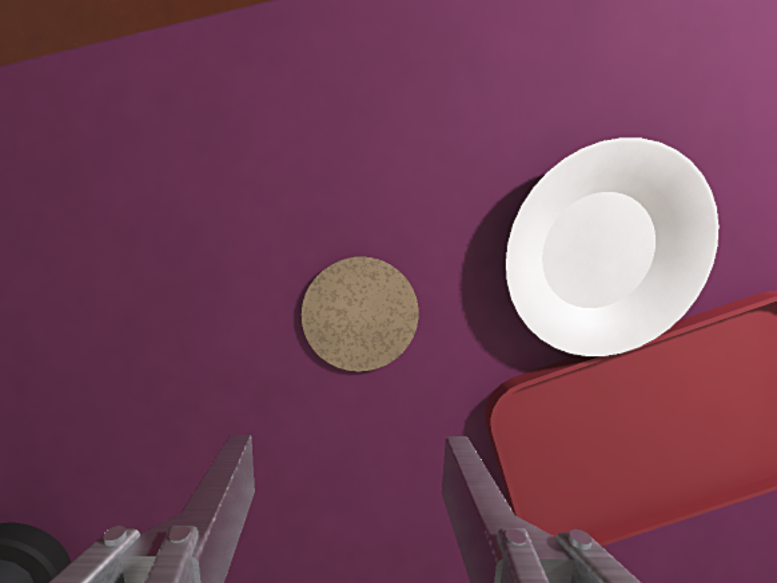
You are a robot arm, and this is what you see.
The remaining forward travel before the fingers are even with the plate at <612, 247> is 187 mm.
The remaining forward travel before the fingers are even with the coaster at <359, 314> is 177 mm.
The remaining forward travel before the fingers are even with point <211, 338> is 175 mm.
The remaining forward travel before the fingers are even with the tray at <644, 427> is 189 mm.
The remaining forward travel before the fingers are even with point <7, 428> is 166 mm.
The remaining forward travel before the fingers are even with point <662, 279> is 183 mm.
